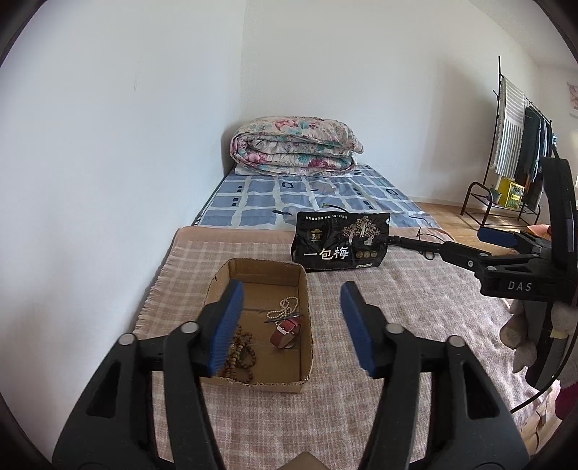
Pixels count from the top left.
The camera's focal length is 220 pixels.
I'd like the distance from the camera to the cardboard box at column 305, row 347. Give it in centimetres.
Depth: 31.4 centimetres.
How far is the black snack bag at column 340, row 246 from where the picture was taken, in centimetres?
That's 51.8 centimetres.
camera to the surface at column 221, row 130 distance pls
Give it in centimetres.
Roughly 107.0 centimetres.
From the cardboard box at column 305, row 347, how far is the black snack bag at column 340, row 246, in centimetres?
26.7 centimetres or so.
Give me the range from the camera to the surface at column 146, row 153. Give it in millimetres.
It's about 409 millimetres away.
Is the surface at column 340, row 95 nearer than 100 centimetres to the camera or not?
No
